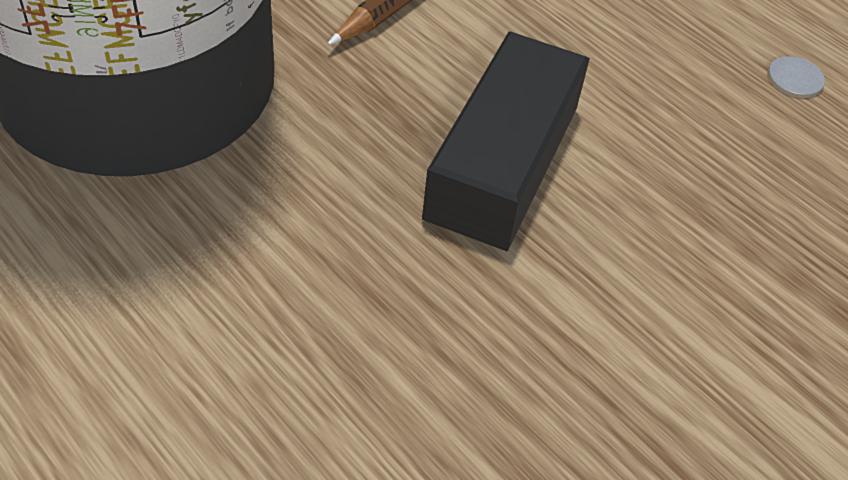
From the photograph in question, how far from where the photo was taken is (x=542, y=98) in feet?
0.99

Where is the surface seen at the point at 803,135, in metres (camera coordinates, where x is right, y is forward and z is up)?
(0.123, 0.334, 0.034)

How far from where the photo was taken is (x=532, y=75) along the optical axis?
1.005 feet

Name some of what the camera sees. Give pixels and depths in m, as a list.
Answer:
- coin [796,77]: 0.348 m

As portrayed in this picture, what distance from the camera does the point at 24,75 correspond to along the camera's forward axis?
10.86 inches

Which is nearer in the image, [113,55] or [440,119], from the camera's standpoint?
[113,55]

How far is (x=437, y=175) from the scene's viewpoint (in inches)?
11.08

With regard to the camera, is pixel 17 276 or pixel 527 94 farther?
pixel 527 94

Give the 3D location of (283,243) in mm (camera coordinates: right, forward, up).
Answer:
(-40, 291, -1)

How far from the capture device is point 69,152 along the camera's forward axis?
296 mm

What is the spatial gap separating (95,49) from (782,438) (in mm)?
203

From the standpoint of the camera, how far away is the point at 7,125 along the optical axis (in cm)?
30.5

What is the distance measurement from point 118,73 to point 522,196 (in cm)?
11.3

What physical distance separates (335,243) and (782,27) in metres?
0.19

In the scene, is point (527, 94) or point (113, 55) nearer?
point (113, 55)

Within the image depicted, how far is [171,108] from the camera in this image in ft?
0.94

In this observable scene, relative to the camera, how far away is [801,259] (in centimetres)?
30.1

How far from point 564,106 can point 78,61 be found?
135mm
